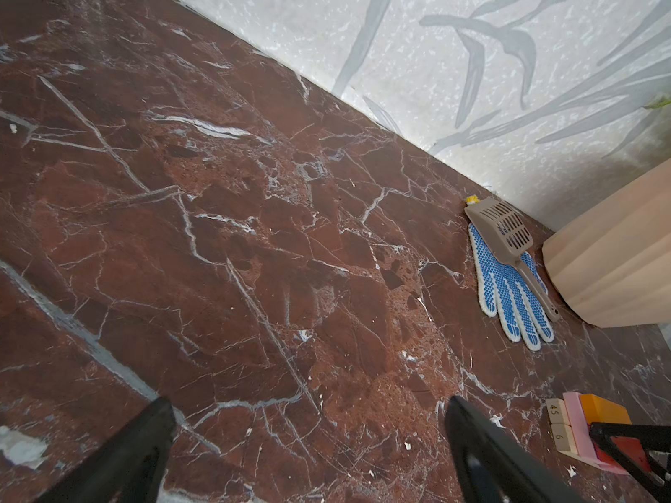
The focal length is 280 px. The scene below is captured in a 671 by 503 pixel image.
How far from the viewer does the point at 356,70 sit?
0.453 m

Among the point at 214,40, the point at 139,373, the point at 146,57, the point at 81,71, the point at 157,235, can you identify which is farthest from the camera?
the point at 214,40

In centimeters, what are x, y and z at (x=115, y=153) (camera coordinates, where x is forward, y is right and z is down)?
(23.2, -19.6, -8.1)

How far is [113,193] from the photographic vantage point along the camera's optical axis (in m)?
0.217

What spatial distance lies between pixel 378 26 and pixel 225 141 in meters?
0.283

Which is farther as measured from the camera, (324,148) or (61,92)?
(324,148)

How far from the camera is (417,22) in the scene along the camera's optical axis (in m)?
0.403

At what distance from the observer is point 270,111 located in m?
0.357

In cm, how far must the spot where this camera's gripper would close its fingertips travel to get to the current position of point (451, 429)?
4.7

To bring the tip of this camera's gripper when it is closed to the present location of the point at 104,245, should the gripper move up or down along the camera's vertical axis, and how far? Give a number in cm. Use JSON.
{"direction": "up", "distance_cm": 5.5}

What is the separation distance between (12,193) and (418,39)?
0.489 metres

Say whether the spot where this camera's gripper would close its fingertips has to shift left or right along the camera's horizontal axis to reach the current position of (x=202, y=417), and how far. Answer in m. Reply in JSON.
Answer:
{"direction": "left", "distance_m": 0.080}

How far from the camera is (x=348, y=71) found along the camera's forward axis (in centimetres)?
45.7

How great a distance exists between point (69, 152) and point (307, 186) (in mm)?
219

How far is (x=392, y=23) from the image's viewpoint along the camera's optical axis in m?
0.406

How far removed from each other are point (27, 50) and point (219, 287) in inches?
10.84

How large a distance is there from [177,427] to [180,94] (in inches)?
11.99

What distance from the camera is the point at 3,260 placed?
0.163 meters

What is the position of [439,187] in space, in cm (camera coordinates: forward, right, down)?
(47.2, 16.4, -9.7)

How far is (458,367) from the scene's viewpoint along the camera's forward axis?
1.040ft

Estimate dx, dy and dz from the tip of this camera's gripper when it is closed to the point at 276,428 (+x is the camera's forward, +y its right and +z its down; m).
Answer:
(0.110, -0.034, 0.070)

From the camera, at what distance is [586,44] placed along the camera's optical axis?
411mm

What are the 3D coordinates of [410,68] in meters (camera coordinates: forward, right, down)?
(0.447, 0.114, -0.264)

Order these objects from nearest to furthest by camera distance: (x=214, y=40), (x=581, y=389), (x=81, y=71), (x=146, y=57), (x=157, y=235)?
(x=157, y=235), (x=81, y=71), (x=146, y=57), (x=214, y=40), (x=581, y=389)

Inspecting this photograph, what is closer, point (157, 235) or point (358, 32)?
point (157, 235)

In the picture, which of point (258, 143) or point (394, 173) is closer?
point (258, 143)

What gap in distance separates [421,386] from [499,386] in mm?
113
